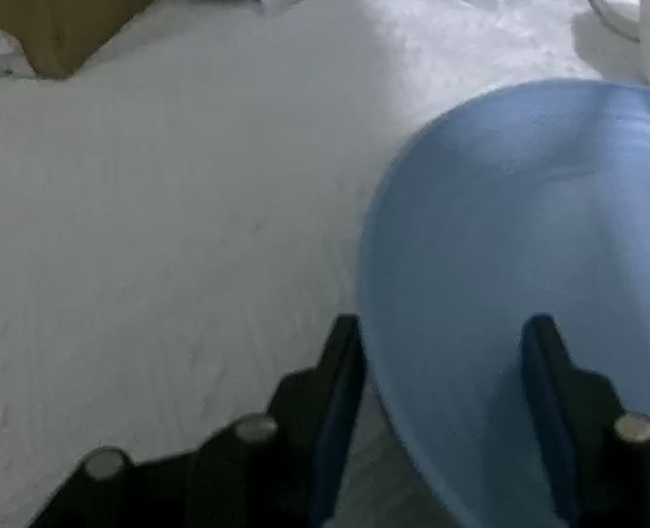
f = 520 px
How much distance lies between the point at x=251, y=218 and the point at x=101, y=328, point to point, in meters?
Looks like 0.066 m.

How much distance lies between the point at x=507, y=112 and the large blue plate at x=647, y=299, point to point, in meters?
Looks like 0.078 m.

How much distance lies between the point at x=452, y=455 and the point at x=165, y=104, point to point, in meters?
Looks like 0.199 m.

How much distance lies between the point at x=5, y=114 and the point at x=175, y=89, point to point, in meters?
Looks like 0.106 m.

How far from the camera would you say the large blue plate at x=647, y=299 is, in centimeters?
Close to 13.9 cm.

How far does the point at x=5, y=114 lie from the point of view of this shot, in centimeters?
Maybe 23.9 cm.

